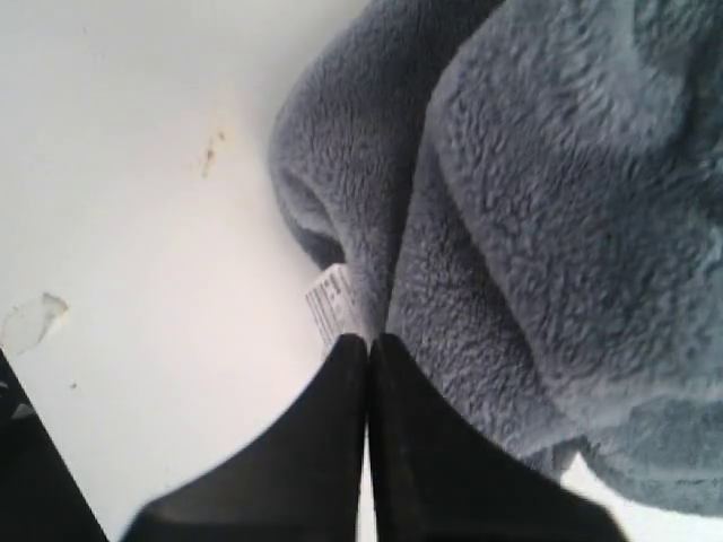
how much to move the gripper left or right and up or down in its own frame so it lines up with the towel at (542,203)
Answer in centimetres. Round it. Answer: right by 4 cm, up by 4 cm
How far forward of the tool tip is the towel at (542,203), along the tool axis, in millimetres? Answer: approximately 16 mm
